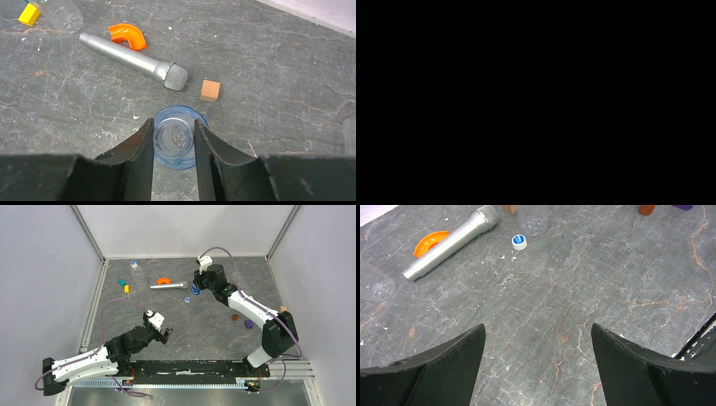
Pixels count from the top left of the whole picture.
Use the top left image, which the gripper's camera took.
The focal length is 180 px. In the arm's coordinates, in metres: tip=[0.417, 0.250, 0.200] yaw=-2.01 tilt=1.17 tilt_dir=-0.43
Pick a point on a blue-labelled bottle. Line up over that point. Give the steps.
Blue-labelled bottle: pixel (174, 140)
Spot straight below the gripper: (175, 123)
Error right in the image ≈ -0.001 m
Error up in the image ≈ -0.015 m
Image right, in the arm's axes = (cos(yaw), sin(yaw)) = (cos(-2.01), sin(-2.01)) = (-0.425, -0.905)
Image up, in the arm's axes = (-sin(yaw), cos(yaw)) = (0.905, -0.425)
Move = error right × image right + error up × image up = -0.001 × (-0.425, -0.905) + (-0.015) × (0.905, -0.425) = (-0.013, 0.007) m
New position = tip + move = (0.417, 0.250) + (-0.013, 0.007) = (0.404, 0.257) m
Distance to move = √((-0.013)² + 0.007²) = 0.015 m
Already lined up (within 0.02 m)? 0.015 < 0.02, so yes
